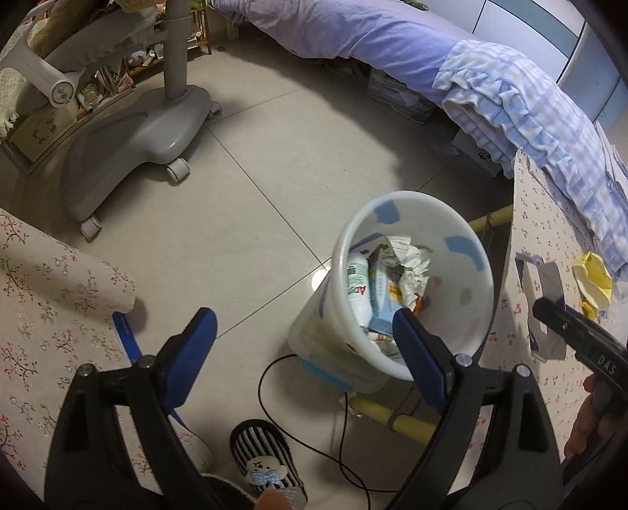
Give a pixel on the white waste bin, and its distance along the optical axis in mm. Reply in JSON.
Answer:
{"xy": [475, 314], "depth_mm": 207}

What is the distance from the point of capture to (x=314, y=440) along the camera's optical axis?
14.45 inches

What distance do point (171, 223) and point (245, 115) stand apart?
444 mm

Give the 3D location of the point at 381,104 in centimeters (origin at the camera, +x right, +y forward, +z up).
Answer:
(30.5, 80.4, 56.7)

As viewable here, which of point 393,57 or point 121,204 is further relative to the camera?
point 121,204

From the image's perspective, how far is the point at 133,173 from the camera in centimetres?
58.7

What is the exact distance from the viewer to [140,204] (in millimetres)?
548

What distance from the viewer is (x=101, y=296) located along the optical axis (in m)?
0.27

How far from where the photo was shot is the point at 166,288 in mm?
470

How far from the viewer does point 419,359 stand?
0.08 m

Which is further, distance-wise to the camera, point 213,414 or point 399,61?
point 399,61

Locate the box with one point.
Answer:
(551, 281)

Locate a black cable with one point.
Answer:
[260,395]

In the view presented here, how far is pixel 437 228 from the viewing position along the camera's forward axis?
0.26 meters

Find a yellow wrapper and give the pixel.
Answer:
[593,286]

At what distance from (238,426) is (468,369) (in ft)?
1.49

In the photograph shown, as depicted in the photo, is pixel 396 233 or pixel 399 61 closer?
pixel 396 233

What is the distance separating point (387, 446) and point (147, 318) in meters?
0.60

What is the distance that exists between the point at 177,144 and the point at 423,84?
666 millimetres

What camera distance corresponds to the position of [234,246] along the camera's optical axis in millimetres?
523

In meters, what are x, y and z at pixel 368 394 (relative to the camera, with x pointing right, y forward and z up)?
(0.132, 0.417, -0.304)

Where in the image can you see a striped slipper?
[263, 459]

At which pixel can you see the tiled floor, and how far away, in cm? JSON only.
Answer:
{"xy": [255, 165], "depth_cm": 62.0}
